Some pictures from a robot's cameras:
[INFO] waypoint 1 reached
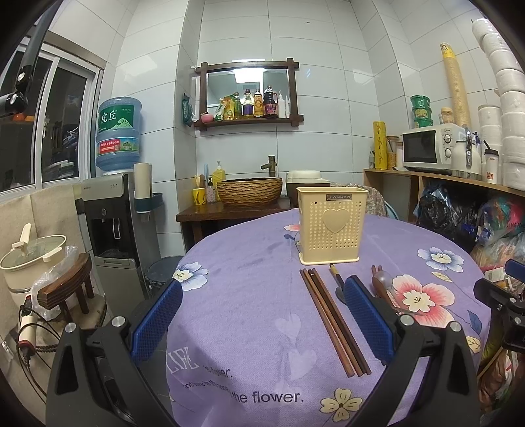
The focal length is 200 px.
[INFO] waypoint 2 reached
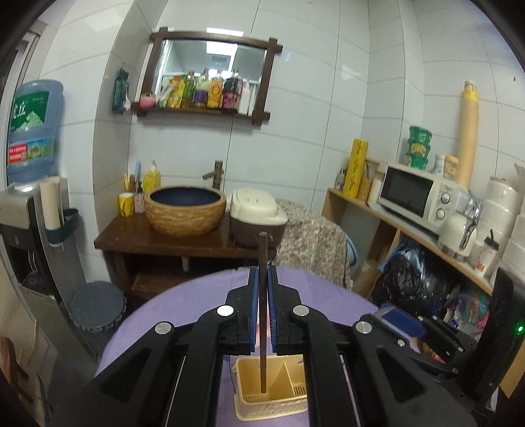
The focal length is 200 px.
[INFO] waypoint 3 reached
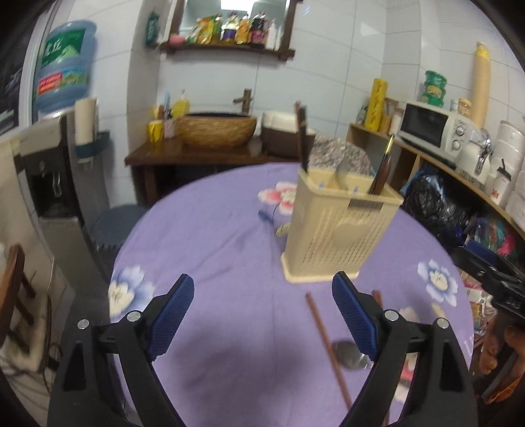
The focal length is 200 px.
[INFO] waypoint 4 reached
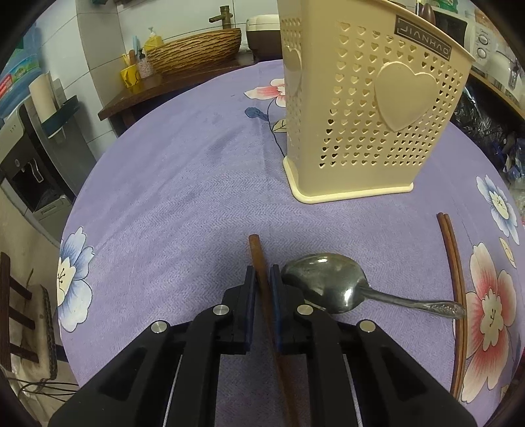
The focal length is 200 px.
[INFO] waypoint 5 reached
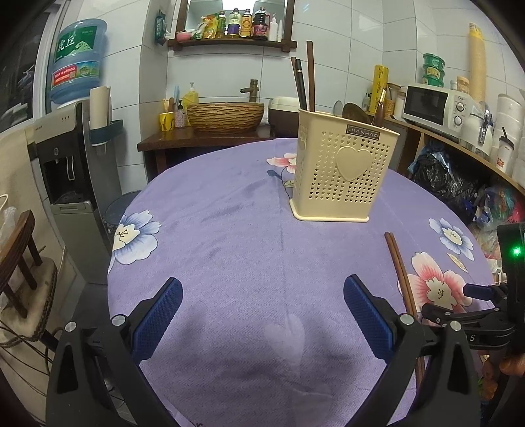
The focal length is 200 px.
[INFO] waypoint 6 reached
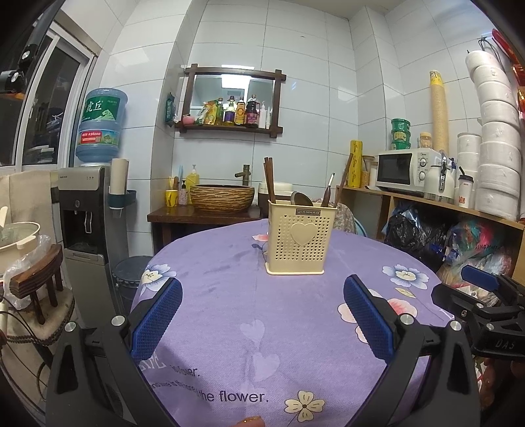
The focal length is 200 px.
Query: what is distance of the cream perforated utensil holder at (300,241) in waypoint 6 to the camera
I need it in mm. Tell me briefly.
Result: Depth: 411 mm.
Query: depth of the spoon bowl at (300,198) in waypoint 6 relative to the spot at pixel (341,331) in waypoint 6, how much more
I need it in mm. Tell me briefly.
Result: 164 mm more distance.
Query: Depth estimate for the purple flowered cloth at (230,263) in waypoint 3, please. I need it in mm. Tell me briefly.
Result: 303 mm from the camera.
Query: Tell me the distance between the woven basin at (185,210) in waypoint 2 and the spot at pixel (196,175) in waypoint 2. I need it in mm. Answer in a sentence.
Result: That's roughly 437 mm.
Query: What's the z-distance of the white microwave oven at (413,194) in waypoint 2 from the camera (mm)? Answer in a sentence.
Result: The depth is 757 mm.
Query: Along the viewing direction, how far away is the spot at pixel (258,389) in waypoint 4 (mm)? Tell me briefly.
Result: Looks like 86 mm.
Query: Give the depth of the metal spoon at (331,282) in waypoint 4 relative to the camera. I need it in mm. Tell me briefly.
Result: 104 mm.
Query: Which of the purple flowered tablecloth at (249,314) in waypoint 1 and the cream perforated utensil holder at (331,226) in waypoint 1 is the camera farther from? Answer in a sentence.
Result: It would be the cream perforated utensil holder.
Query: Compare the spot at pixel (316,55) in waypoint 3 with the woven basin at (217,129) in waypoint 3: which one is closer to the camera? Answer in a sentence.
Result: The woven basin at (217,129) in waypoint 3 is closer to the camera.
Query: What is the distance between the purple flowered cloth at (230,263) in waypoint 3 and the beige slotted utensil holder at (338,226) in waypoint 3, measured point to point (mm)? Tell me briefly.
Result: Roughly 169 mm in a straight line.
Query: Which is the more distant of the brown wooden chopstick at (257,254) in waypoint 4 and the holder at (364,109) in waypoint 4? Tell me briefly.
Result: The brown wooden chopstick, I'd say.
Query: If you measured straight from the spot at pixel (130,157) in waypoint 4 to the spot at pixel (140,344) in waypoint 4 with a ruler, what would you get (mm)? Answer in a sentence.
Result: It's about 247 mm.
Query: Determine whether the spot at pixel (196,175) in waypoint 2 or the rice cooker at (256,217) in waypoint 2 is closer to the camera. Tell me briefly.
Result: Should be the rice cooker at (256,217) in waypoint 2.
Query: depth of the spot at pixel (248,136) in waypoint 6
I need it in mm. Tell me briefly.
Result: 1363 mm from the camera.
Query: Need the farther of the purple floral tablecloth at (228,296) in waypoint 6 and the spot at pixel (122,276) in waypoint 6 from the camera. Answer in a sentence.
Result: The spot at pixel (122,276) in waypoint 6 sits farther back.
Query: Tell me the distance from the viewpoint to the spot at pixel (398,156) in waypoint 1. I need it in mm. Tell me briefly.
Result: Depth: 1090 mm.
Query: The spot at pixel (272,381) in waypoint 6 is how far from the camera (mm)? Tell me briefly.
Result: Roughly 165 mm.
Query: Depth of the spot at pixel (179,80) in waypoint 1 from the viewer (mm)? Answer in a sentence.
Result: The spot at pixel (179,80) in waypoint 1 sits about 903 mm away.
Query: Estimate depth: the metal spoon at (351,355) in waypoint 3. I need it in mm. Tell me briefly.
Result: Roughly 192 mm from the viewpoint.
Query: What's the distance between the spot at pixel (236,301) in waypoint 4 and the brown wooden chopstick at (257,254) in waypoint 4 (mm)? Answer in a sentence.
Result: That's roughly 48 mm.
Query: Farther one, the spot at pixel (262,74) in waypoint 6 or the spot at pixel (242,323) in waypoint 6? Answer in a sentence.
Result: I'd go with the spot at pixel (262,74) in waypoint 6.
